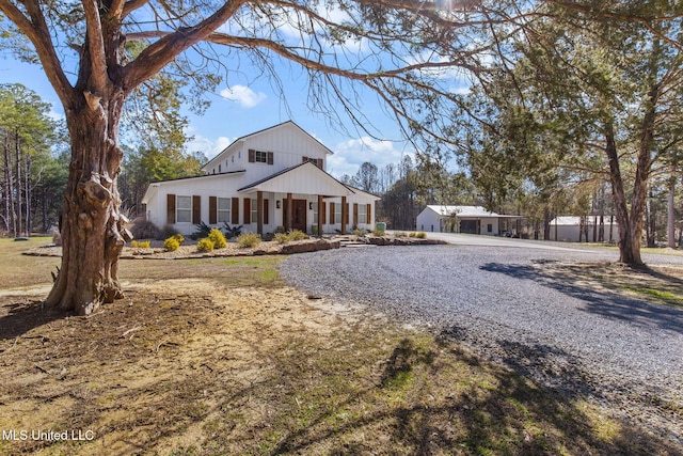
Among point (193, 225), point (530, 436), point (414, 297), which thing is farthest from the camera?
point (193, 225)

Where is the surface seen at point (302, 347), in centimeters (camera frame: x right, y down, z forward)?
(-39, 121, 321)

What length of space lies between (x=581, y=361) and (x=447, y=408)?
1.84 m

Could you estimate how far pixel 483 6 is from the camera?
3.79 m

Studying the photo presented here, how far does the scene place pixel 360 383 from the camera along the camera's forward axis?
8.29 ft

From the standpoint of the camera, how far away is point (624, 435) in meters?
2.05

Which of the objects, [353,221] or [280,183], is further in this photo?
[353,221]

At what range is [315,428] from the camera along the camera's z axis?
1980 mm

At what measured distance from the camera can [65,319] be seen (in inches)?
142

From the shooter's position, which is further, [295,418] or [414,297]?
[414,297]

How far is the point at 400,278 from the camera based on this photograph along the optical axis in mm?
7449

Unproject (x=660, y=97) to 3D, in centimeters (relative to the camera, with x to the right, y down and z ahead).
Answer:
(858, -351, 855)

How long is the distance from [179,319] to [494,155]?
4.79 metres

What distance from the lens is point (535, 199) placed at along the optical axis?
10.6m

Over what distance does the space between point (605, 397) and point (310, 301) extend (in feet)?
12.0

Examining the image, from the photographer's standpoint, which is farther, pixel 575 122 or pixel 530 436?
pixel 575 122

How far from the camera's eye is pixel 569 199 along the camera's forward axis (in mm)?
12258

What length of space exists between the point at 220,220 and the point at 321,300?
14200 mm

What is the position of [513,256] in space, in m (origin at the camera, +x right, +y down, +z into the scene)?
(6.97, 1.16, 12.84)

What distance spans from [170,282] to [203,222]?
1149cm

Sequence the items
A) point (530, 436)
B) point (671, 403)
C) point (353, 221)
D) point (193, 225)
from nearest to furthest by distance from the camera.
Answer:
point (530, 436) < point (671, 403) < point (193, 225) < point (353, 221)

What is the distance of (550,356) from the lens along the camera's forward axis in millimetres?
3246

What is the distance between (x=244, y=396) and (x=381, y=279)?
17.0 feet
